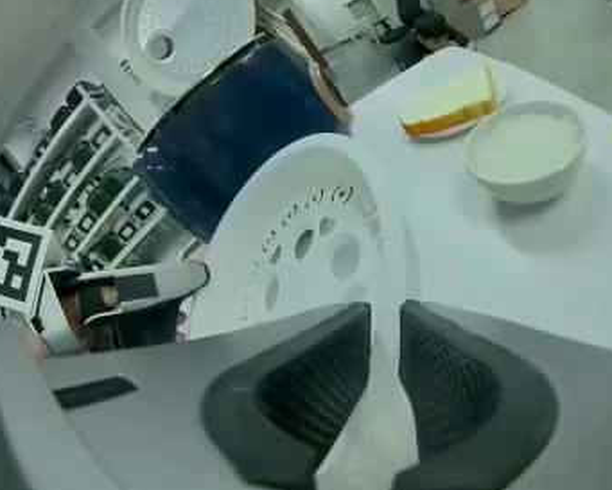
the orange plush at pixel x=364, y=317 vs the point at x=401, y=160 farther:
Orange plush not visible.
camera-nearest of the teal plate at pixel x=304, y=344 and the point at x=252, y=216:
Not visible.
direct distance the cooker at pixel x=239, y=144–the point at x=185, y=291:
14.5 centimetres.
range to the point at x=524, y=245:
15.7 centimetres.
